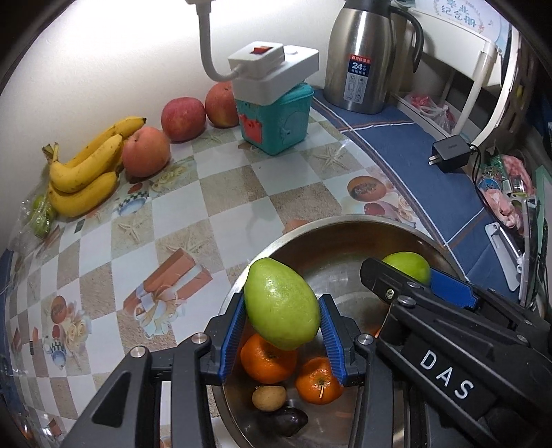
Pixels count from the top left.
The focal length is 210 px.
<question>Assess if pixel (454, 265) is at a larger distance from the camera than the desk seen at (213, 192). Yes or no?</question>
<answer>No</answer>
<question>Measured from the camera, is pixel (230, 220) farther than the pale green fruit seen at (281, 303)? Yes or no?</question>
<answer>Yes</answer>
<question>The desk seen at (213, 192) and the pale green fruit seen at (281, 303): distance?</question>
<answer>0.172 m</answer>
